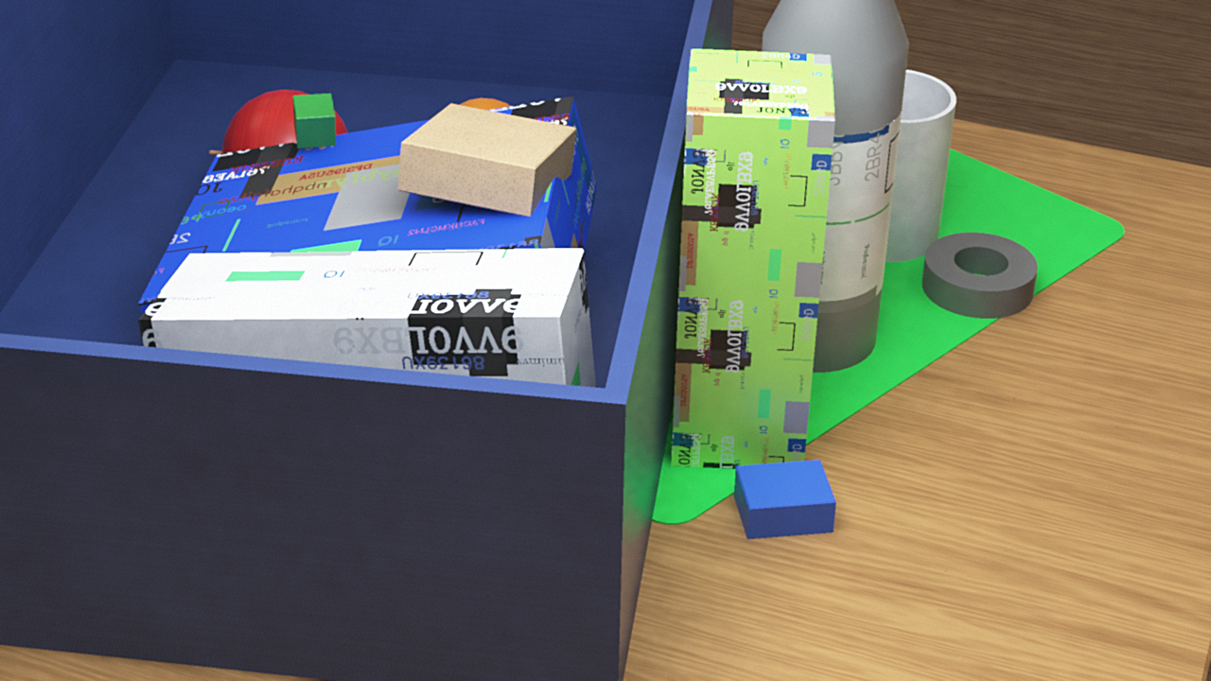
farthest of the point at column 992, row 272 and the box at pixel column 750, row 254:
point at column 992, row 272
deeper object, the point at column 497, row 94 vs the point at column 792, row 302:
point at column 497, row 94
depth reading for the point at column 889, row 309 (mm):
1186
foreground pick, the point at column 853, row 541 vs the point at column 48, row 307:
point at column 853, row 541
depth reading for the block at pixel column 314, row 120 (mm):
1120
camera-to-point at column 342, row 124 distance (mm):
1229
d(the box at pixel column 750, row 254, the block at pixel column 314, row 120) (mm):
280
